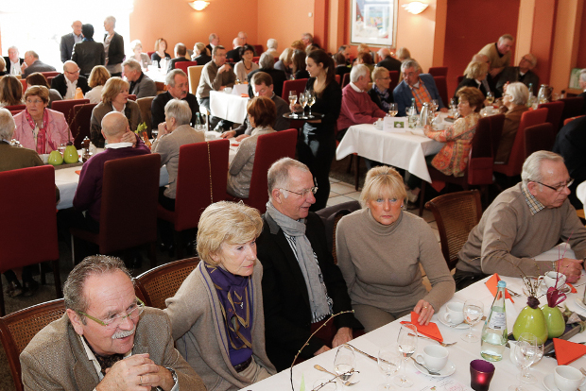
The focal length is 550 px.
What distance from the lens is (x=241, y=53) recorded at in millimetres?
10047

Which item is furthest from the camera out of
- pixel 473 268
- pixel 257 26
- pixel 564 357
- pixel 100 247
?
pixel 257 26

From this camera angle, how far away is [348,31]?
11.7 metres

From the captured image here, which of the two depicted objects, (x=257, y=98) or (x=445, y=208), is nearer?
(x=445, y=208)

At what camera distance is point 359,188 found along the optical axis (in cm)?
610

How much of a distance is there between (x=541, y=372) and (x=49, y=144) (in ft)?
14.1

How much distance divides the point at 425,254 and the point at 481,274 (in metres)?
0.60

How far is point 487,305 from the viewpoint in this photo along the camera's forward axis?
231 centimetres

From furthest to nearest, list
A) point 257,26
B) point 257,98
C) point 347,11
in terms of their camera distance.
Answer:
1. point 257,26
2. point 347,11
3. point 257,98

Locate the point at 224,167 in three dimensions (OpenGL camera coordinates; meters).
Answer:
(-0.50, 0.20, -4.01)

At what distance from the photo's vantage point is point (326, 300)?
2547 mm

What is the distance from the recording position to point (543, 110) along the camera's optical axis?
548 cm

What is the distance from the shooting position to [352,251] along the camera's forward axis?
261cm

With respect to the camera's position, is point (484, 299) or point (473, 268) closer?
point (484, 299)

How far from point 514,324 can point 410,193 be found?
3586 mm

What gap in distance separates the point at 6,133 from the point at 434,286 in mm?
2908

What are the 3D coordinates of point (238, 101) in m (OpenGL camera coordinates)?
(-0.72, 1.24, -7.25)

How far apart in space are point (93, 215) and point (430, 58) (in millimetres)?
7881

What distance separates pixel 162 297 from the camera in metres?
2.23

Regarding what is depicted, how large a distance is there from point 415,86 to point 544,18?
3360 millimetres

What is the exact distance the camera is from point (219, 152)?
12.8 feet

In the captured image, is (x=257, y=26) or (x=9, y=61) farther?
(x=257, y=26)

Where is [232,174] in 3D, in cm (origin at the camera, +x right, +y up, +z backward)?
(-47, 17, -434)
